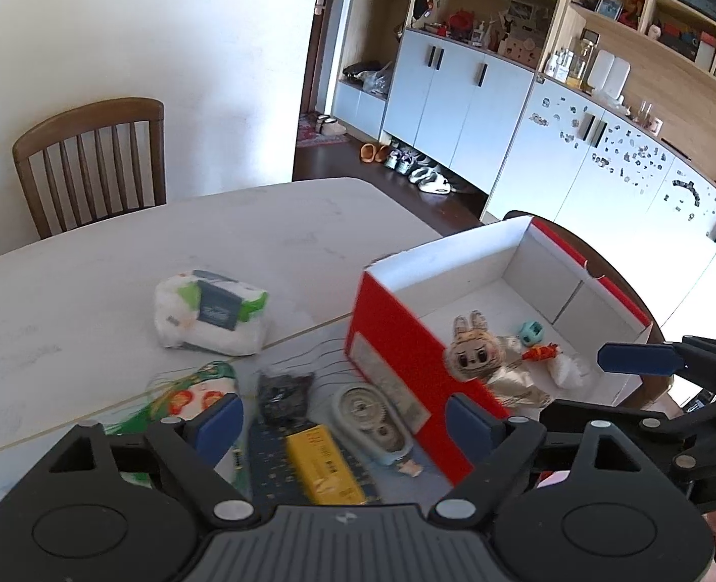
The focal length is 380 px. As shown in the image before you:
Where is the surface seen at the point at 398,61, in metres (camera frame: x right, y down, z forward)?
(0.288, -1.559, 2.217)

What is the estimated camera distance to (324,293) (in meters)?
0.426

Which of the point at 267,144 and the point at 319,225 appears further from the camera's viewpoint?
the point at 267,144

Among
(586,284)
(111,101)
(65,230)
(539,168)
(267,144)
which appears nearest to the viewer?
(586,284)

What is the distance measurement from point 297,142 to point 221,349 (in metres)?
2.546

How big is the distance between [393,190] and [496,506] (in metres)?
2.373

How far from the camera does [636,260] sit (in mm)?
1489

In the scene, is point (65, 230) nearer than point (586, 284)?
No

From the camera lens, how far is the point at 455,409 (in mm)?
132

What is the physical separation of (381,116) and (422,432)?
8.729 feet

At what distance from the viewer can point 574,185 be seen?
164.4 centimetres

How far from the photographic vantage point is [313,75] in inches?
109.88

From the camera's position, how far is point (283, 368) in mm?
342

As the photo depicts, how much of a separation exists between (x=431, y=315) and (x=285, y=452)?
229mm

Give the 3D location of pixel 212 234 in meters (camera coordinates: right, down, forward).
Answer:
(-0.188, -0.075, 0.464)

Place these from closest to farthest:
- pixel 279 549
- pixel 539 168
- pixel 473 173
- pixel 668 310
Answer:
1. pixel 279 549
2. pixel 668 310
3. pixel 539 168
4. pixel 473 173

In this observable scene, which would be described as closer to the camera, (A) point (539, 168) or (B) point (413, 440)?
(B) point (413, 440)

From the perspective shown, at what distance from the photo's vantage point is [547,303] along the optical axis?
458 millimetres

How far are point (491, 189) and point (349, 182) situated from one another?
1700mm

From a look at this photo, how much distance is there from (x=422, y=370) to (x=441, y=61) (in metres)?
2.308

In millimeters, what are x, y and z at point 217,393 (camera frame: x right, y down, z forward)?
(-106, 77, 265)

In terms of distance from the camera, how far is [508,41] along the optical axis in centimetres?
177.3

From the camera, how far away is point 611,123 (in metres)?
1.365
